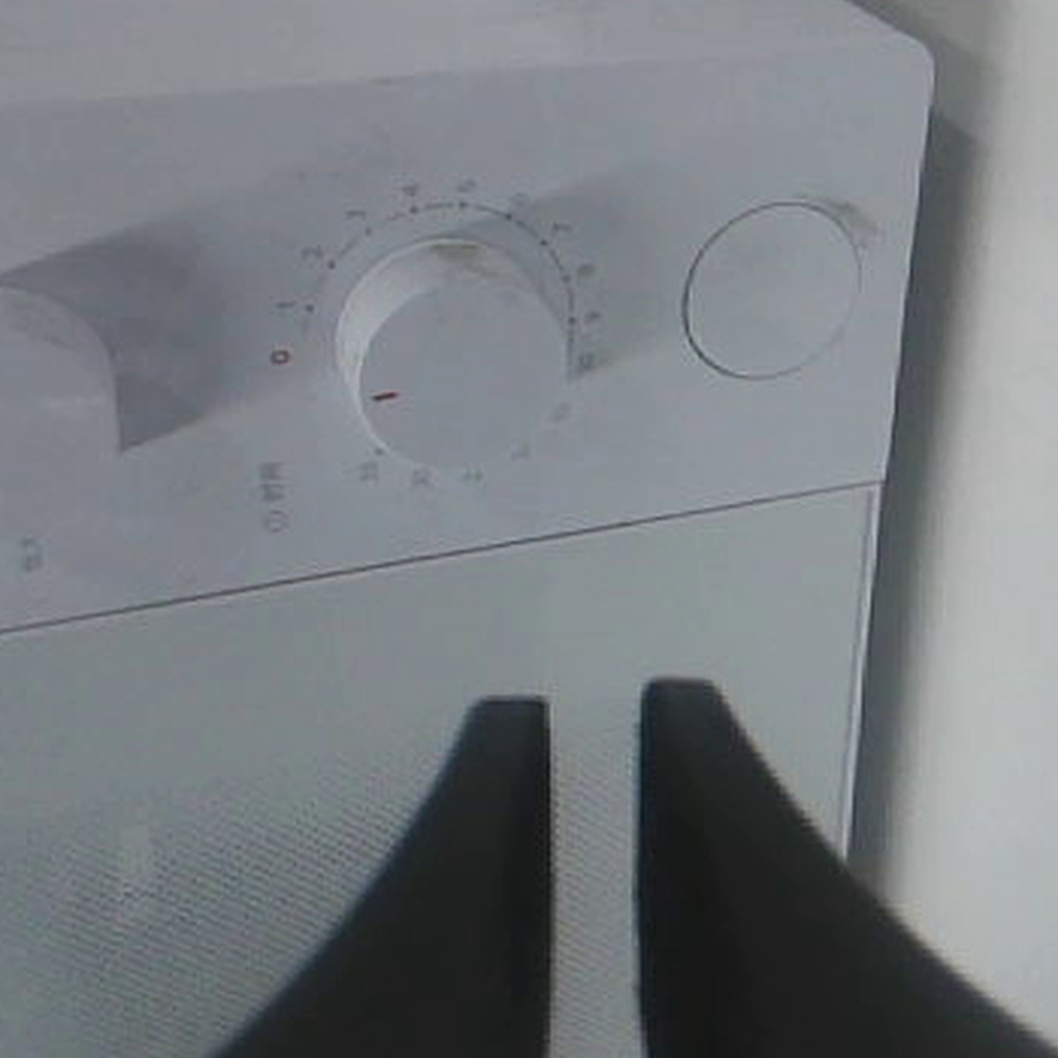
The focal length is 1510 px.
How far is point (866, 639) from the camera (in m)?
0.32
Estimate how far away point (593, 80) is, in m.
0.25
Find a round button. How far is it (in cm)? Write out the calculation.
Location: (772, 288)
Endpoints: (772, 204), (772, 376)
Size in pixels = 376 - 204 = 172 px
Real size ~ 3.4 cm
Distance from the camera = focal length * real size / size in pixels = 1510 * 3.4 / 172 = 29.8 cm
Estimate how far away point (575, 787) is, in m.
0.32
